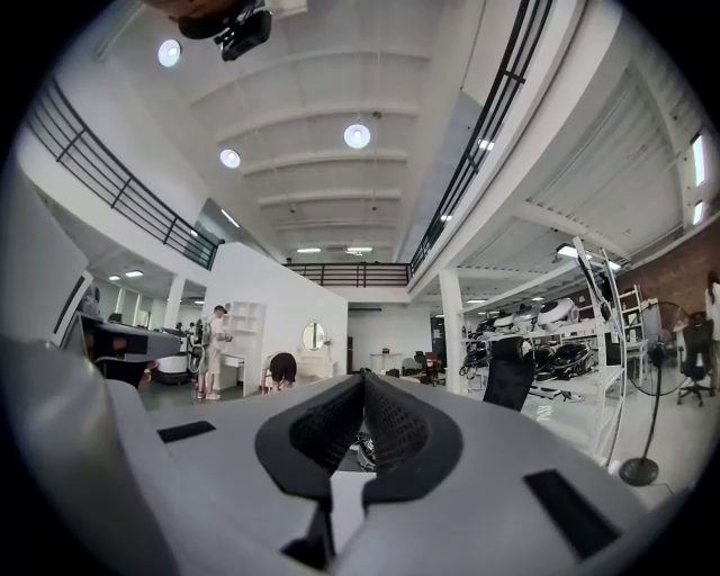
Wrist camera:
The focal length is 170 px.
Question: Can you tell how far point <386, 258> is from the camera?
(a) 35.5 feet
(b) 77.0 feet
(c) 361.2 feet
(d) 166.7 feet
Answer: (a)

Question: I'm wondering how far point <351, 203> is from point <361, 329>.
(a) 8.5 feet
(b) 12.6 feet
(c) 18.6 feet
Answer: (c)

Question: Does point <351, 203> lie farther from the camera than point <497, 339>?
(a) No
(b) Yes
Answer: (b)

Question: Give the depth of point <402, 210> relative to the camera.
(a) 41.7 feet
(b) 23.2 feet
(c) 12.9 feet
Answer: (b)

Question: From this vantage point, how far off is point <429, 307>?
(a) 23.6 feet
(b) 35.4 feet
Answer: (a)

Question: Can you tell how far point <361, 329> is from the camera?
(a) 203.8 feet
(b) 98.1 feet
(c) 22.7 feet
(d) 47.2 feet
Answer: (c)

Question: Range to point <266, 164>?
(a) 17.1 feet
(b) 8.1 feet
Answer: (a)

